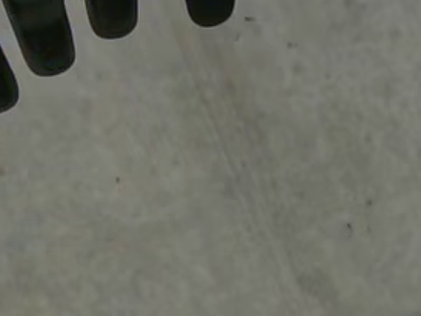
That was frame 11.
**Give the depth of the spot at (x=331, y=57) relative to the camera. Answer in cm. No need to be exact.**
74 centimeters

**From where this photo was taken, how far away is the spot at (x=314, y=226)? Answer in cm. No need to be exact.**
72 centimeters

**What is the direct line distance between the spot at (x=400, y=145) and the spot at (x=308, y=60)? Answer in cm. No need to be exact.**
16 centimeters

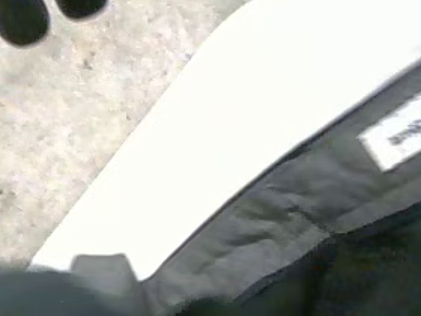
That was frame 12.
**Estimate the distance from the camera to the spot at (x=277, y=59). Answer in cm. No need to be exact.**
56 centimeters

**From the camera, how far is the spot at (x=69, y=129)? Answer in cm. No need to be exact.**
73 centimeters

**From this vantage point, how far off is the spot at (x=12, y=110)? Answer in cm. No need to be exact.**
69 centimeters

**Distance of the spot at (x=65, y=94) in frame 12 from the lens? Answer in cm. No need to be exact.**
74 centimeters

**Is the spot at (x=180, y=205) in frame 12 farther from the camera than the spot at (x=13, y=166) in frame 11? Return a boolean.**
False

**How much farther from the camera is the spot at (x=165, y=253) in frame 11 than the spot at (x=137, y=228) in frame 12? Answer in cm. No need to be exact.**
19 centimeters

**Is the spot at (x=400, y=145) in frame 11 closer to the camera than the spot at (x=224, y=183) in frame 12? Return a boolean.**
False

